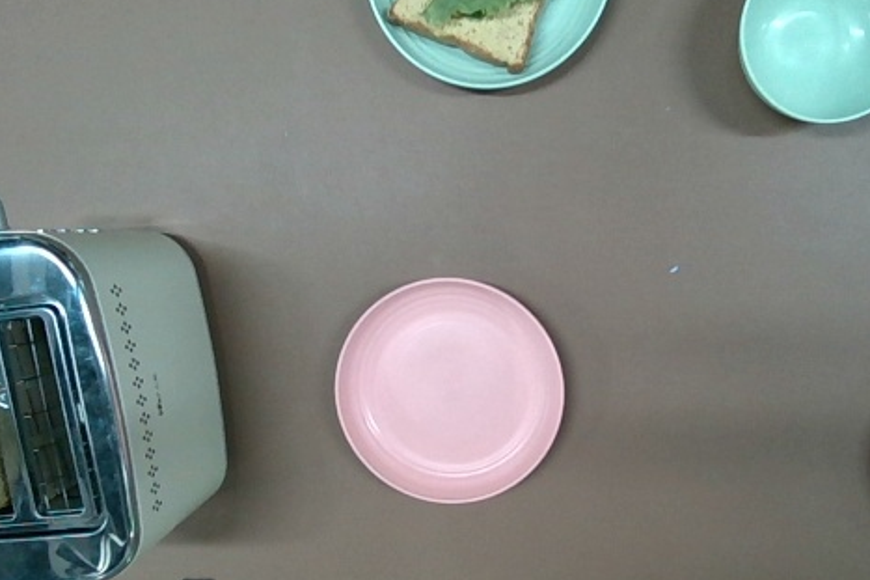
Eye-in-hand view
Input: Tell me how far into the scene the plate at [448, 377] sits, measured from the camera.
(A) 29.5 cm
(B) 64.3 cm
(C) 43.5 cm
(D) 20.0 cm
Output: (B)
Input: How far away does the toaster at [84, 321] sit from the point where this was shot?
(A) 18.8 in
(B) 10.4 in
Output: (A)
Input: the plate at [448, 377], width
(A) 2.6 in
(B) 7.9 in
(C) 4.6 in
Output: (B)
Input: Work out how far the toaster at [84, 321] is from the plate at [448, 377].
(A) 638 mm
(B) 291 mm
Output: (B)
